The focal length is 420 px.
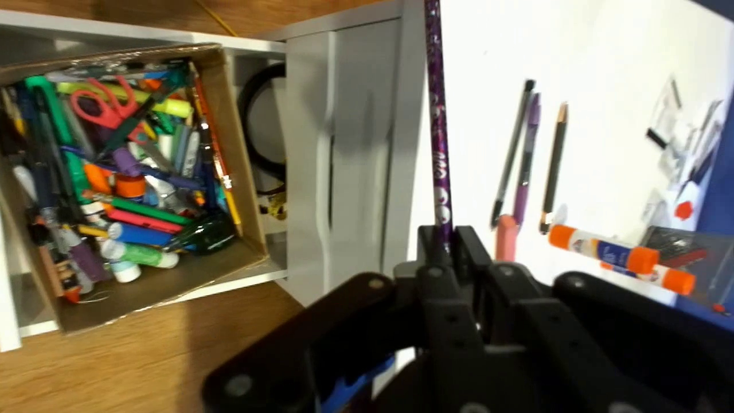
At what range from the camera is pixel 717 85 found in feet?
2.281

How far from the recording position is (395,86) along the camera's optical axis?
1.190 ft

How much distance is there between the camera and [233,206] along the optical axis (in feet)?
1.633

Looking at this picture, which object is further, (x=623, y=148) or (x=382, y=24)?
(x=623, y=148)

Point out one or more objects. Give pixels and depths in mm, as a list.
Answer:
- box [232,143]: 451 mm
- purple pen [526,158]: 418 mm
- drawer [143,32]: 436 mm

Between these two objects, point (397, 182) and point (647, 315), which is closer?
point (647, 315)

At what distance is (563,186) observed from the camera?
48.1cm

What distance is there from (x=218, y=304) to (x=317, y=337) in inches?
41.75

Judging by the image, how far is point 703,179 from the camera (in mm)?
776

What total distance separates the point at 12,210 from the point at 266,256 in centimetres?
22.8

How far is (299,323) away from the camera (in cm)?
10.4

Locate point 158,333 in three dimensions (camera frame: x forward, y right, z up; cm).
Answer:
(99.2, -49.8, -29.4)

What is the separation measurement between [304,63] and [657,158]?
531mm

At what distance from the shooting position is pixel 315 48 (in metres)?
0.463

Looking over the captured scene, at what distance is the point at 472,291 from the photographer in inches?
5.48

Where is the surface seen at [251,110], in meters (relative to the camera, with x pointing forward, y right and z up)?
(0.636, -0.179, 0.149)

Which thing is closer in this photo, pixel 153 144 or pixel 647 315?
pixel 647 315

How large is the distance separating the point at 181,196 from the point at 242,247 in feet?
0.297
